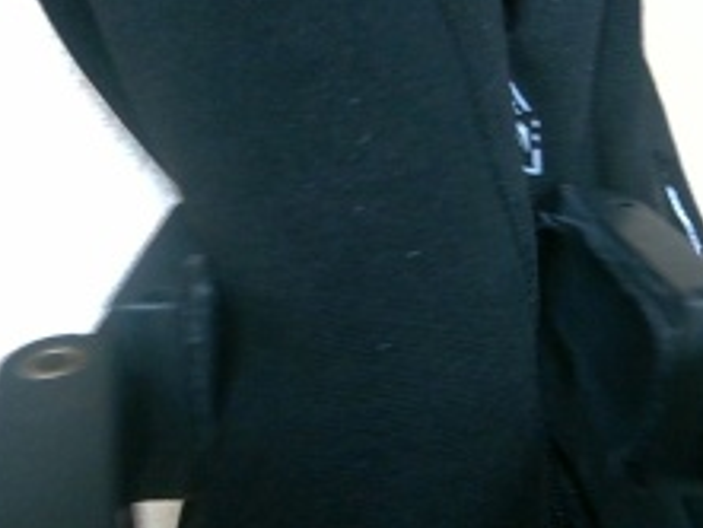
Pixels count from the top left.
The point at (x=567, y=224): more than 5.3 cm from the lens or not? yes
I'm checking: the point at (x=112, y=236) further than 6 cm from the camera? yes
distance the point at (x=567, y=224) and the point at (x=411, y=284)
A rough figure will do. They're about 2 cm apart.
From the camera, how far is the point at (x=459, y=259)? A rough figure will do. I'd estimate 9 cm.
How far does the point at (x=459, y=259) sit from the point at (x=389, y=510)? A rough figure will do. Around 3 cm.
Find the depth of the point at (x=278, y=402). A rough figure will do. I'd say 9 cm.
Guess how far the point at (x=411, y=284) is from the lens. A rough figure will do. Around 9 cm.
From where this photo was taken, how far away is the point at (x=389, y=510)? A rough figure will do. 9 cm.
